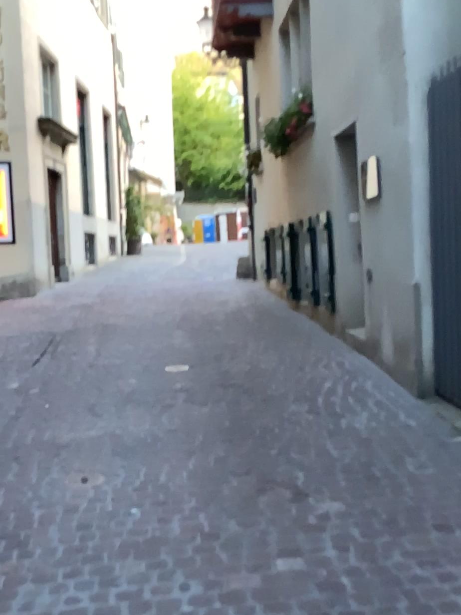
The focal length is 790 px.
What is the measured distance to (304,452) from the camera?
4.27 meters

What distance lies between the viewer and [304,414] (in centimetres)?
501

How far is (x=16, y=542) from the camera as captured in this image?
10.9 ft

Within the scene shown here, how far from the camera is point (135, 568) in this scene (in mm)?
3007

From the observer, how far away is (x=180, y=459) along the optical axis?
13.8ft

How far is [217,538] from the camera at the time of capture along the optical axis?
322cm

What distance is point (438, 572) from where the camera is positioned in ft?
9.40

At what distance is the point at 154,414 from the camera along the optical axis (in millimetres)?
4996

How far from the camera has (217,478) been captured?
154 inches
